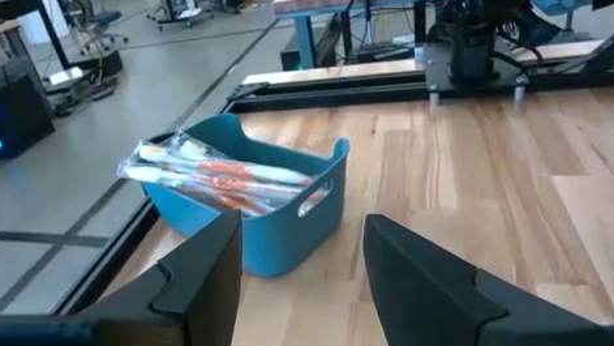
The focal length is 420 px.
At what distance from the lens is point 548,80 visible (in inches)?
23.14

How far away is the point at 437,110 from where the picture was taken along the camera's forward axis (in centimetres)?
59.9

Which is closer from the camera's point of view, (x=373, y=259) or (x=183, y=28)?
(x=373, y=259)

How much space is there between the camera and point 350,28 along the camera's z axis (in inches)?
103.48

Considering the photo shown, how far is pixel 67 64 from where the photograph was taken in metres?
3.957

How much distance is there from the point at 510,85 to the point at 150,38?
5625 mm

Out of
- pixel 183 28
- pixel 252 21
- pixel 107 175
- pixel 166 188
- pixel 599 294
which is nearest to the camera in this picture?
pixel 599 294

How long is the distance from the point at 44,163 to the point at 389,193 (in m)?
2.973

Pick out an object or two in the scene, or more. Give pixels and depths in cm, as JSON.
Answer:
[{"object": "teal bin", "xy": [275, 242], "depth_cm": 34.1}]

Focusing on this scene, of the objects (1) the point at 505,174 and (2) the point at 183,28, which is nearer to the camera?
(1) the point at 505,174

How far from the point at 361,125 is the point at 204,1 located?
19.927 feet

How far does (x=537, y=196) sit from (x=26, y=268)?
2.068m

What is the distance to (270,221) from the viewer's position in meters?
0.325

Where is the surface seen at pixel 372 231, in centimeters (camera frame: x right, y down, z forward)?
(1.5, 1.3, 9.9)

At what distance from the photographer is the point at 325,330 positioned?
0.319m

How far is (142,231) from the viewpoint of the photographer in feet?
1.464

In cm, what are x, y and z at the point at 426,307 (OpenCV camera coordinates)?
(2.1, 2.3, 7.5)

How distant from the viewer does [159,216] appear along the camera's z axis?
1.561 feet
